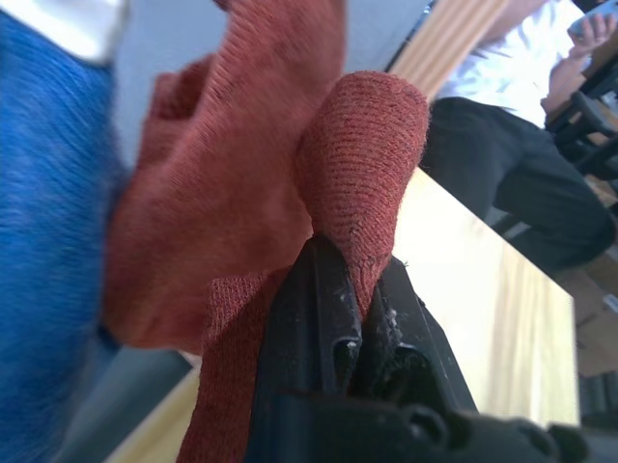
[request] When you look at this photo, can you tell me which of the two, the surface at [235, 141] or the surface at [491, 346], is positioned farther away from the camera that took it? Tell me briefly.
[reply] I think the surface at [491, 346].
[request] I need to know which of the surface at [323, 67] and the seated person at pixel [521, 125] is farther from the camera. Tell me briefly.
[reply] That's the seated person at pixel [521, 125].
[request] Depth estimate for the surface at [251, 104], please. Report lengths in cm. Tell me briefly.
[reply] Estimated at 9.1 cm.
